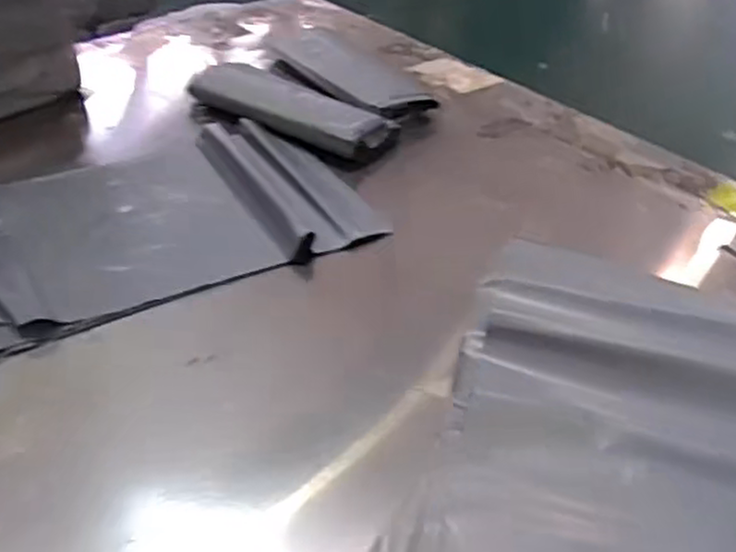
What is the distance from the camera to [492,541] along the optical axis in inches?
25.32

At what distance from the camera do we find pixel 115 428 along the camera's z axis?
0.74 m

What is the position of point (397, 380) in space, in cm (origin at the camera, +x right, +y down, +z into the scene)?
(3.6, 12.8, 89.9)

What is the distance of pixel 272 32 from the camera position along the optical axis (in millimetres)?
1535

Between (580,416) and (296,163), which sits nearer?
(580,416)

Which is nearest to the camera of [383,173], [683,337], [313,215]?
[683,337]

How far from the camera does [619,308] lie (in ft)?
2.94

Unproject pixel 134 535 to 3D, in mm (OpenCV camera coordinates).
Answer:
(-208, 232, 657)

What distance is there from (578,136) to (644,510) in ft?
2.54

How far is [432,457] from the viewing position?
718 millimetres

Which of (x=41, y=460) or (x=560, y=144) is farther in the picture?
(x=560, y=144)

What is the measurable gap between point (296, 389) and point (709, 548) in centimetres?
45.0

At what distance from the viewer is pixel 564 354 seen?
0.82m

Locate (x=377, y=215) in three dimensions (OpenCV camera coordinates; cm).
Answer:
(1.3, -8.7, 105.3)

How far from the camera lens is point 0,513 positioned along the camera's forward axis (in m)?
0.65

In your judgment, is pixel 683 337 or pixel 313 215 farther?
pixel 313 215

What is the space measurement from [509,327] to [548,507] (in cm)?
22.7

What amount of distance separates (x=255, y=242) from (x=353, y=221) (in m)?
0.14

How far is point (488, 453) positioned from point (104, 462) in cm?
37.0

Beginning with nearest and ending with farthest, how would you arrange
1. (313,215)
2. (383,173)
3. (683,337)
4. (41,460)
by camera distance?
(41,460), (683,337), (313,215), (383,173)

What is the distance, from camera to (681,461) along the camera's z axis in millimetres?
720

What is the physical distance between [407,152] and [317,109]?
0.17m

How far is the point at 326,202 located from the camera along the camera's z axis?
41.11 inches
